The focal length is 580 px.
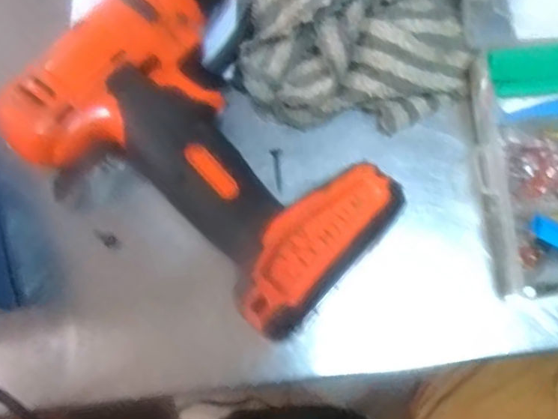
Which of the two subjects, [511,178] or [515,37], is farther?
[515,37]

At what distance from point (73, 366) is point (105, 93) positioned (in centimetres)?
13.9

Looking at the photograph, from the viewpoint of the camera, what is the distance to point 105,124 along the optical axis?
277 mm

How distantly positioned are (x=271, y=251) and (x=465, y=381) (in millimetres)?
356

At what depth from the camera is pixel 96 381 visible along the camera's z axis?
0.302m

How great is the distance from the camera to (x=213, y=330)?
0.993ft

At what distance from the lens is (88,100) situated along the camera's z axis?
0.899ft

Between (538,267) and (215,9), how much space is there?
0.213 m

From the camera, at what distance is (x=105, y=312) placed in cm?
31.2

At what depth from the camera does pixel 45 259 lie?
31.3 cm

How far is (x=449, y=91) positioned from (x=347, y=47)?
0.062m

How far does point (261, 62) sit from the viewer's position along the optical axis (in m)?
0.316

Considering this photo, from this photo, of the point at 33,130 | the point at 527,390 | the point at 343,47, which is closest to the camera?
the point at 33,130

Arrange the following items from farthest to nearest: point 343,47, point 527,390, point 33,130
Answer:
point 527,390, point 343,47, point 33,130

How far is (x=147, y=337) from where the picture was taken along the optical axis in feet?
1.010

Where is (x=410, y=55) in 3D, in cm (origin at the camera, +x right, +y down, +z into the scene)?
(6.9, -8.1, 30.0)

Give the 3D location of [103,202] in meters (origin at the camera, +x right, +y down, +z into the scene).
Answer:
(-0.096, -0.005, 0.322)

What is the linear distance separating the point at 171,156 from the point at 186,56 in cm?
5.7

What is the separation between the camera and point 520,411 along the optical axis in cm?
48.3

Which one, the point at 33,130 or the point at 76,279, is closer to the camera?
the point at 33,130

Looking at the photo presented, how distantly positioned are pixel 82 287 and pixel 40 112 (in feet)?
0.319

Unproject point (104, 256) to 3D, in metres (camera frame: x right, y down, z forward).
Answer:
(-0.093, 0.025, 0.315)

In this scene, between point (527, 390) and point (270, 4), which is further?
point (527, 390)
